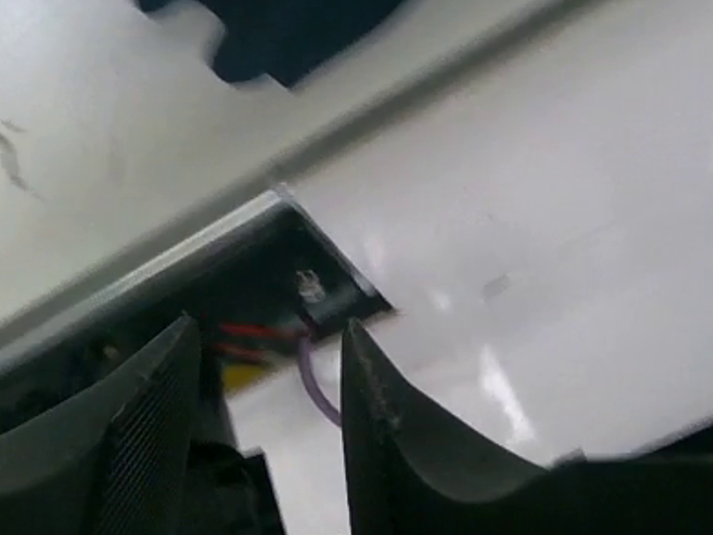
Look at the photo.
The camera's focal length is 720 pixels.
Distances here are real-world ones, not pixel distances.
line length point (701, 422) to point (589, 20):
0.551 meters
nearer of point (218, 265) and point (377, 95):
point (377, 95)
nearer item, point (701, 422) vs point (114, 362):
point (114, 362)
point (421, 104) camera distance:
0.269 meters
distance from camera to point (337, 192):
0.288 meters
